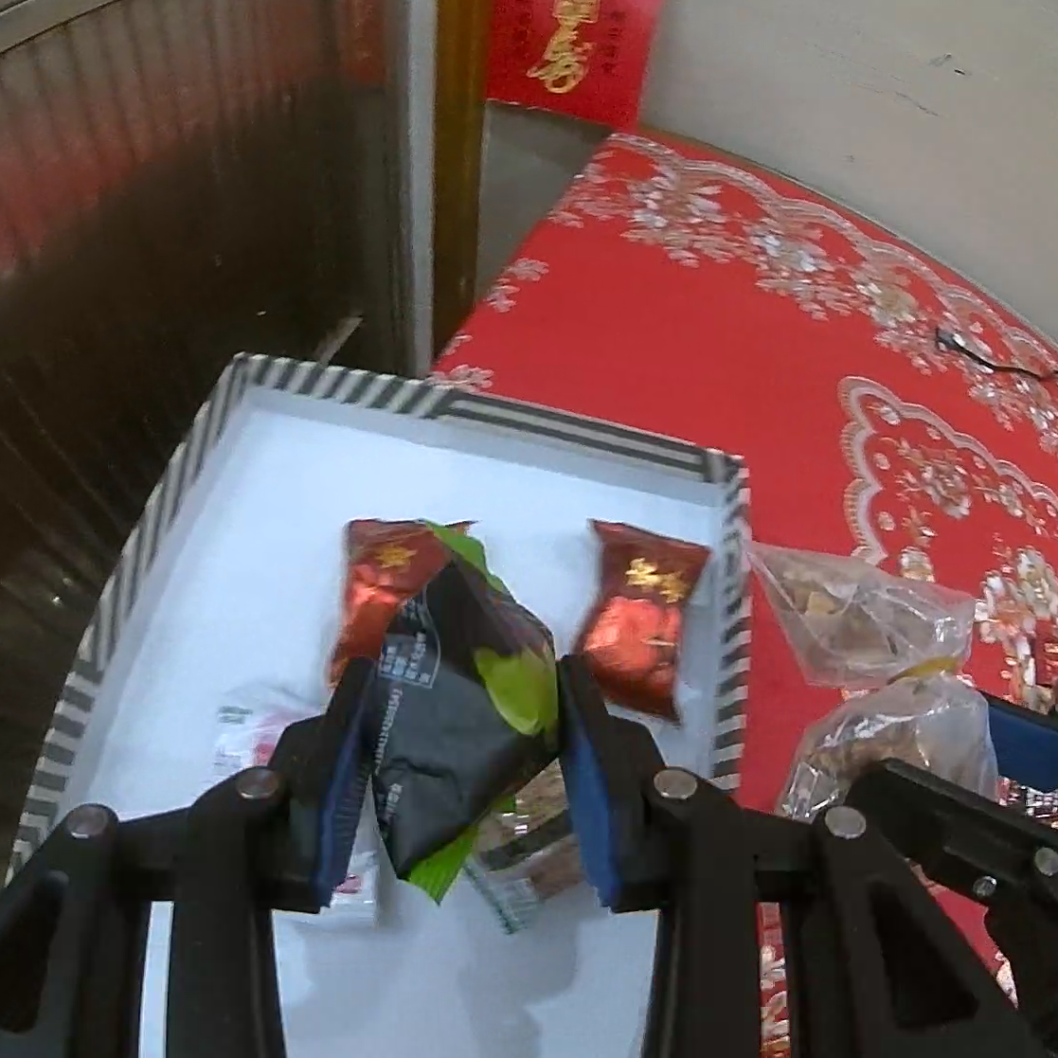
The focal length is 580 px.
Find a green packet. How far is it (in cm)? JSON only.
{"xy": [458, 727], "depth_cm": 8.6}
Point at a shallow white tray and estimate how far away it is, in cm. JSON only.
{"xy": [432, 1005], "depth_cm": 14.4}
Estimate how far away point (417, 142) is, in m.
0.514
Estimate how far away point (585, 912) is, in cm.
16.3
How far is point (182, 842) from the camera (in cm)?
6.1
